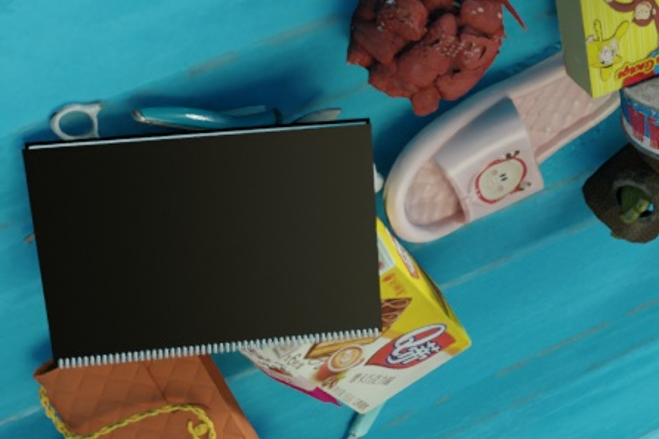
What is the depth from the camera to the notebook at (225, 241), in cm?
84.9
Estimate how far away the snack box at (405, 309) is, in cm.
100.6
